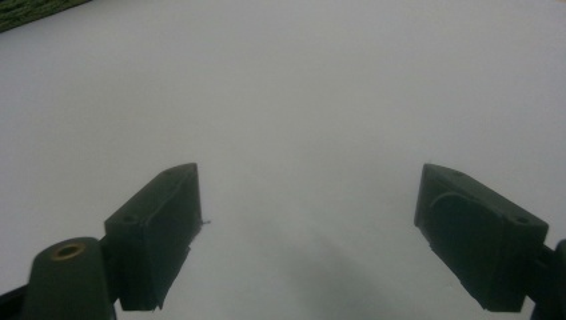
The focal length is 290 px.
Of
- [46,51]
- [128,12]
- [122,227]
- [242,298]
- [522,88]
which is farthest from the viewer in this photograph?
[128,12]

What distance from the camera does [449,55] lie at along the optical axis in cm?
23.9

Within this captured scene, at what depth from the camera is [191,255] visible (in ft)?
0.47

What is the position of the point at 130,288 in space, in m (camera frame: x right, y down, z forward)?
(-0.035, 0.030, 0.066)

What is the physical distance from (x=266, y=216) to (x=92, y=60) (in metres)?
0.22

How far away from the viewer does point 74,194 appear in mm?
169

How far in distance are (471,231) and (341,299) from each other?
7.3cm

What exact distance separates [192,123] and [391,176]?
0.14 meters

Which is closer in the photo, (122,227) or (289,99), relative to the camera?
(122,227)

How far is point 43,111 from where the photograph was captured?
0.22m

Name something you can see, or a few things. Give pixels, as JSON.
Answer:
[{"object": "basket", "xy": [27, 12]}]

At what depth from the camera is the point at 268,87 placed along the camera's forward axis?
0.730ft

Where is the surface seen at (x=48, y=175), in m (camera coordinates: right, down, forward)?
(-0.145, 0.009, 0.179)

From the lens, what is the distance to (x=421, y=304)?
12.5 centimetres

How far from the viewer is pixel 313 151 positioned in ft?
0.60

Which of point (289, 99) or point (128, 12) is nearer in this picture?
point (289, 99)

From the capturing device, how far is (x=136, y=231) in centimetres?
6.3

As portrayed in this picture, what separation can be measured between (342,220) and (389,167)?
47 millimetres
